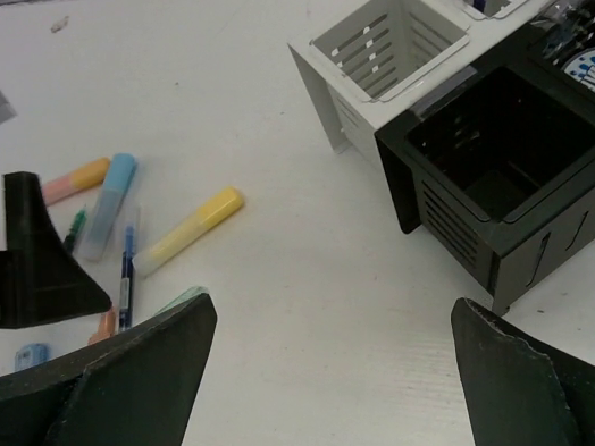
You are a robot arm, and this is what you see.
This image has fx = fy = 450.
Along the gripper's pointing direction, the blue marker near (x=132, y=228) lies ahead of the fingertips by 22 centimeters.
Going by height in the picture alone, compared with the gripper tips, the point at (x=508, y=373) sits lower.
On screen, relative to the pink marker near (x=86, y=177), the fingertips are lower.
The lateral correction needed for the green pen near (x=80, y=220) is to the left.
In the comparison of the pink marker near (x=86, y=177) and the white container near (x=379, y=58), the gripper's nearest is the white container.
